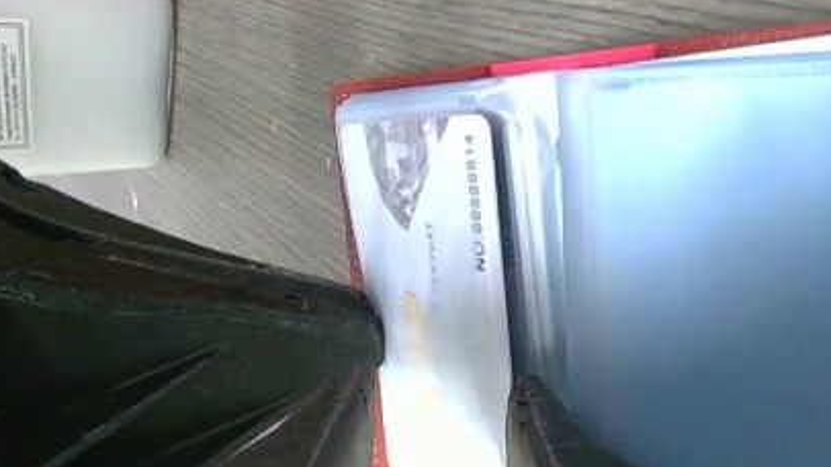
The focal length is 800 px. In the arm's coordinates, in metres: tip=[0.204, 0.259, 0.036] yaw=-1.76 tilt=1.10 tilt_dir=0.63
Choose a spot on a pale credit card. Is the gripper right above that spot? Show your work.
Pale credit card: pixel (418, 173)
Going straight down, the gripper lands at: (512, 370)
Gap right in the image ≈ -0.021 m
Gap up in the image ≈ 0.038 m
Image right, in the arm's axes = (cos(yaw), sin(yaw)) = (cos(-1.76), sin(-1.76)) = (-0.188, -0.982)
Image up, in the arm's axes = (-sin(yaw), cos(yaw)) = (0.982, -0.188)
Move = gap right · image right + gap up · image up = -0.021 · (-0.188, -0.982) + 0.038 · (0.982, -0.188) = (0.041, 0.013) m
Goal = tip + move = (0.204, 0.259) + (0.041, 0.013) = (0.245, 0.272) m
Distance to move = √(0.041² + 0.013²) = 0.043 m
Lined up (within 0.02 m)? 0.043 ≥ 0.02, so no
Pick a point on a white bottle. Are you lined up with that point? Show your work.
White bottle: pixel (31, 46)
Going straight down, the gripper lands at: (512, 370)
Gap right in the image ≈ -0.193 m
Gap up in the image ≈ 0.070 m
Image right, in the arm's axes = (cos(yaw), sin(yaw)) = (cos(-1.76), sin(-1.76)) = (-0.188, -0.982)
Image up, in the arm's axes = (-sin(yaw), cos(yaw)) = (0.982, -0.188)
Move = gap right · image right + gap up · image up = -0.193 · (-0.188, -0.982) + 0.070 · (0.982, -0.188) = (0.105, 0.176) m
Goal = tip + move = (0.204, 0.259) + (0.105, 0.176) = (0.309, 0.435) m
Distance to move = √(0.105² + 0.176²) = 0.205 m
Lined up (within 0.02 m)? 0.205 ≥ 0.02, so no
